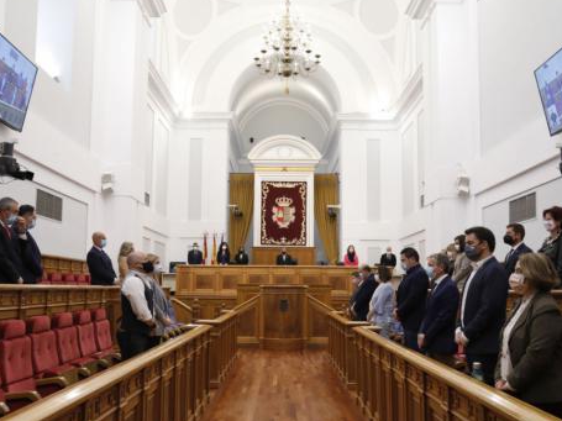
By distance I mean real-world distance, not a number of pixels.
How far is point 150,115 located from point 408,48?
6903 mm

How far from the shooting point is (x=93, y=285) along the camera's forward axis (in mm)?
6160

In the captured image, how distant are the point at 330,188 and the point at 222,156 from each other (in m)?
4.32

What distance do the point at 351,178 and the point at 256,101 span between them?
25.9ft

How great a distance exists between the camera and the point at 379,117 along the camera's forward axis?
58.8ft

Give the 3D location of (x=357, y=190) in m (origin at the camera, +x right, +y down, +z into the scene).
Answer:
(2.17, -0.56, 17.71)

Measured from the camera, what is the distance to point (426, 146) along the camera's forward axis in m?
12.5

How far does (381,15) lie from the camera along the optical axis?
1730 cm

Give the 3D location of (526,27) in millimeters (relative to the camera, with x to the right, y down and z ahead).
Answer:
(3269, -2434, 8338)

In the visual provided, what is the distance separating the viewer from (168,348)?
3420 mm

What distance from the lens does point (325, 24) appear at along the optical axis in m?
17.9

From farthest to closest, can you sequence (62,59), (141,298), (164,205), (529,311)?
(164,205), (62,59), (141,298), (529,311)

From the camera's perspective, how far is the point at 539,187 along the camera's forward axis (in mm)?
8056

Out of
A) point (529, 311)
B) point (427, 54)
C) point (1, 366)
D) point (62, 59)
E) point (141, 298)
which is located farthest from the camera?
point (427, 54)

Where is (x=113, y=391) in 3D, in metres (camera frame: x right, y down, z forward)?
(-0.67, 0.73, 2.49)

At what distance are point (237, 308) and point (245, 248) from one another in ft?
43.3

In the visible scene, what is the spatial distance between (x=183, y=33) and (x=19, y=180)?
10808 mm

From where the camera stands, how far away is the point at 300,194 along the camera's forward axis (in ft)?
62.4

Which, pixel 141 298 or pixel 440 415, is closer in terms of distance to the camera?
pixel 440 415

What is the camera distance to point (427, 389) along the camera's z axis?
295 centimetres

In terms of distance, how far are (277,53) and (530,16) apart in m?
7.07

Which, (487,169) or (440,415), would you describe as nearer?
(440,415)

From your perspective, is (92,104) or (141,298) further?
(92,104)
